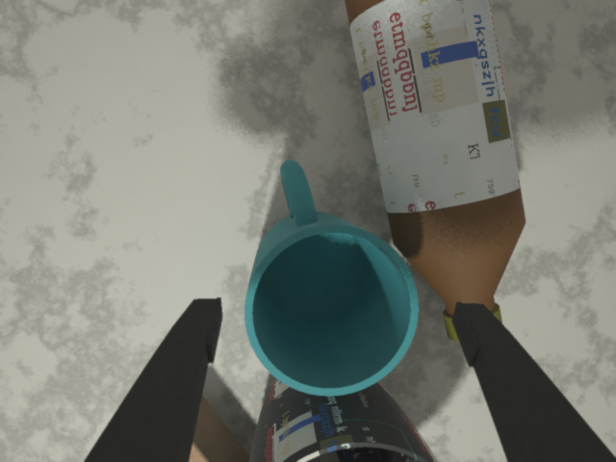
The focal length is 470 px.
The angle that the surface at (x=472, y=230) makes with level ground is 9°.
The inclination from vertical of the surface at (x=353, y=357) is 0°.
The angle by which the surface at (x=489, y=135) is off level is 18°.
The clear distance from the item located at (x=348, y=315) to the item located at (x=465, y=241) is 0.01 meters.
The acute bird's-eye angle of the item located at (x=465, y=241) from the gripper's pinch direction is 76°.
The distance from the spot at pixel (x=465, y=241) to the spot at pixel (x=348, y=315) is 0.08 meters.
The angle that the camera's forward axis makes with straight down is 8°.
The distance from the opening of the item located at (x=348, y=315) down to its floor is 0.09 meters.
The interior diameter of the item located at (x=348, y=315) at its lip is 0.06 meters.
